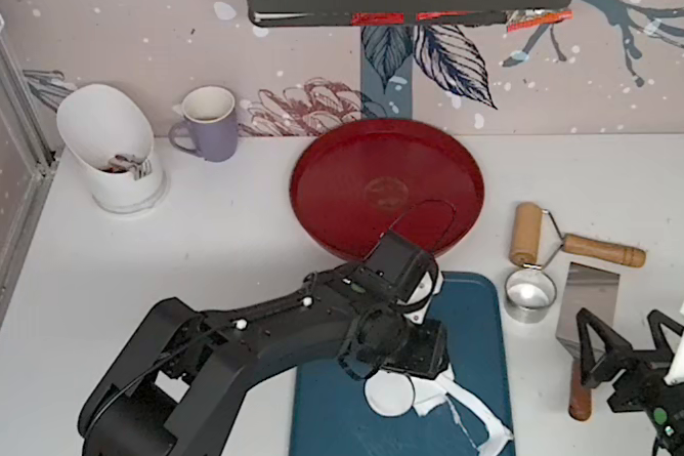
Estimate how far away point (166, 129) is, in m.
1.151
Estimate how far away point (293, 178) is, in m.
1.183
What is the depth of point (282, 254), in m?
1.131
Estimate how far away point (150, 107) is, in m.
1.231
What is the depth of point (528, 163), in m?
1.212
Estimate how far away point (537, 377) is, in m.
0.965
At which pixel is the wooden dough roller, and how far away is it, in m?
(526, 218), 1.115 m
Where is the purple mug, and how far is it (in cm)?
(212, 111), 118.0 cm
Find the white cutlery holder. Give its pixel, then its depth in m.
(110, 132), 1.098 m
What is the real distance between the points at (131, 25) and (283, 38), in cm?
22.7
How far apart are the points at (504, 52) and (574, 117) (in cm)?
18.1
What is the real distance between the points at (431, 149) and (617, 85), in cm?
32.3
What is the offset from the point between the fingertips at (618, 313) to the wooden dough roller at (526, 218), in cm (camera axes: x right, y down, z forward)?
-2.7, -9.7, 31.9
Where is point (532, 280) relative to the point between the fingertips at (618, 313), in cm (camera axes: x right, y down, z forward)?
-3.3, -1.1, 25.1
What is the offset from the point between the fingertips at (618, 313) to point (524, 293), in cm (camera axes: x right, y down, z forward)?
-4.4, 0.8, 25.2
